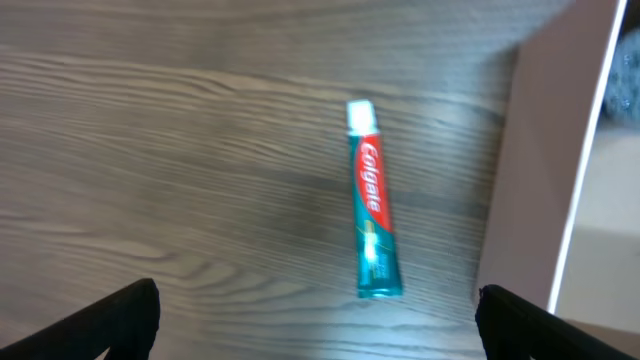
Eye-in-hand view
> Robot, how far are your fingertips from the toothpaste tube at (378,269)? Measure in centimeters.
About 14.7 cm.
